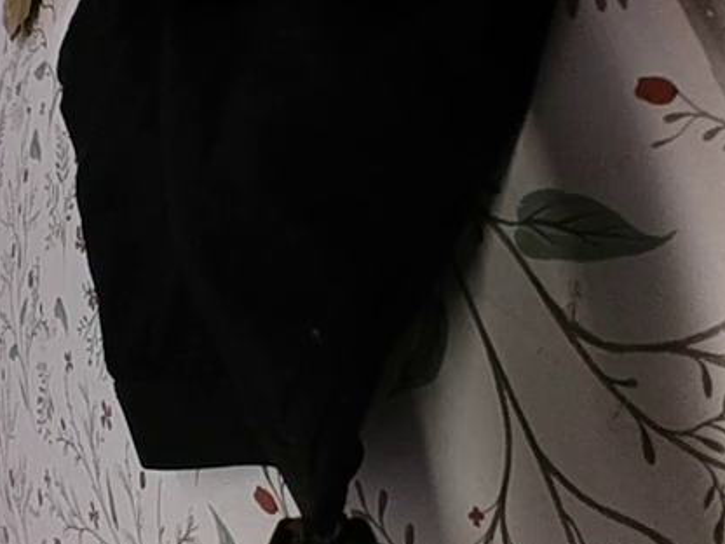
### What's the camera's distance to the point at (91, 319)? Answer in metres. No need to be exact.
Maybe 0.27 m.

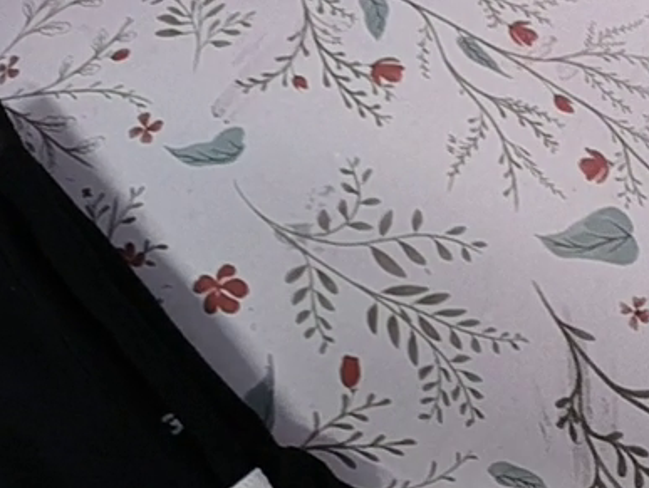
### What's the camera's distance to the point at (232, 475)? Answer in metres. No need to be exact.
Maybe 0.14 m.

